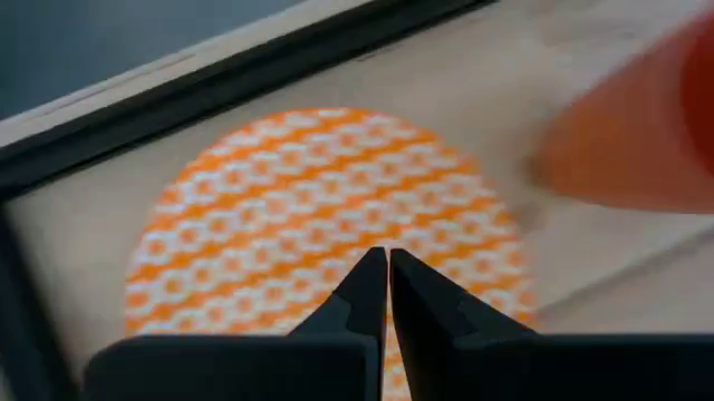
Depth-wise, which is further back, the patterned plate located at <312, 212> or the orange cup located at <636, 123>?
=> The patterned plate.
